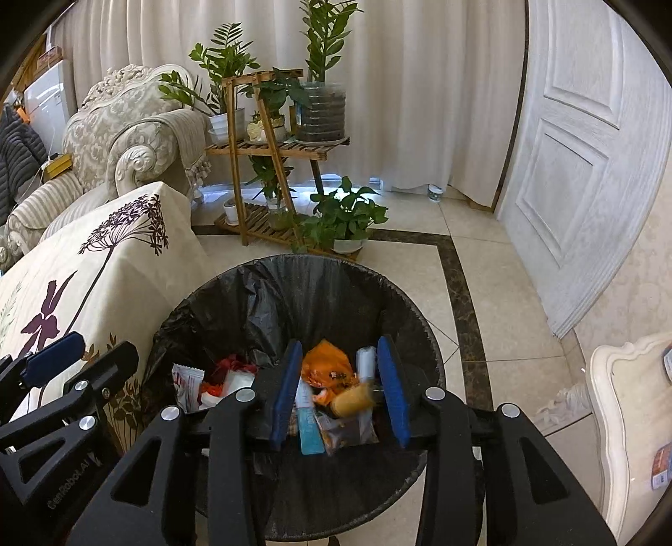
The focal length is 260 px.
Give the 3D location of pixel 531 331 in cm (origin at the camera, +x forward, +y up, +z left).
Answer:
(81.8, -19.8, -77.8)

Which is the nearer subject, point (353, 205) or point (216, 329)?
point (216, 329)

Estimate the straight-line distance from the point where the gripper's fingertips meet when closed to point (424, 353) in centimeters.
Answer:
10.1

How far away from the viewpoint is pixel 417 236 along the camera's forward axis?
4.001 ft

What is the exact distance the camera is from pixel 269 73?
22.83 inches

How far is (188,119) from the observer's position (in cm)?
88.9

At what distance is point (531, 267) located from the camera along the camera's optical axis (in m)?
1.011

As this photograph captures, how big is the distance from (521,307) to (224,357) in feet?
3.658

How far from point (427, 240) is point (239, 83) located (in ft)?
3.478

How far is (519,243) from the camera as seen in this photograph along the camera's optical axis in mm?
1128

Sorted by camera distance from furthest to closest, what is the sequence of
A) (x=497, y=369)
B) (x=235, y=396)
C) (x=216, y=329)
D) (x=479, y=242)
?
(x=479, y=242) > (x=497, y=369) > (x=216, y=329) > (x=235, y=396)

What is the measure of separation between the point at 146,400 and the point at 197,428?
0.570ft

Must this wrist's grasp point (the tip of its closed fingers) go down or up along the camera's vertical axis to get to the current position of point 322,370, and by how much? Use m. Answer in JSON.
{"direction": "down", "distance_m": 0.049}

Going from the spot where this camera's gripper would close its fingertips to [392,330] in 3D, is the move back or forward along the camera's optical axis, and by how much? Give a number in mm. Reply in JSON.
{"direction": "forward", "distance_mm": 116}

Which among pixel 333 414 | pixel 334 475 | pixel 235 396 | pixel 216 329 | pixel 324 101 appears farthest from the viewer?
pixel 324 101

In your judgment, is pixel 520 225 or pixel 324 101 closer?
pixel 324 101

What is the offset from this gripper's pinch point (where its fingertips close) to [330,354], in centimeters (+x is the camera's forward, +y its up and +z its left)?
(11.1, -3.2, 0.9)

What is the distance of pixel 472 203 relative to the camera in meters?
1.430

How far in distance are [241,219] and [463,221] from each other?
46.29 inches

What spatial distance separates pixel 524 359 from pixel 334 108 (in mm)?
1083

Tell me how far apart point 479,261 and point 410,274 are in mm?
385

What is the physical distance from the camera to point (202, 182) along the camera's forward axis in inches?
41.41

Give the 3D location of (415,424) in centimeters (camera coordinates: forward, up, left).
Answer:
(6.4, -4.1, -2.2)

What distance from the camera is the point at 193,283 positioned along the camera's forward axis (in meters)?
0.328

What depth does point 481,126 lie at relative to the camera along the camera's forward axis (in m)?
1.066

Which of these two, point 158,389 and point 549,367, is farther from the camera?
point 549,367

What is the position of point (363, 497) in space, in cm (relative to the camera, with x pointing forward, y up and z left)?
(13.7, -15.4, -1.8)
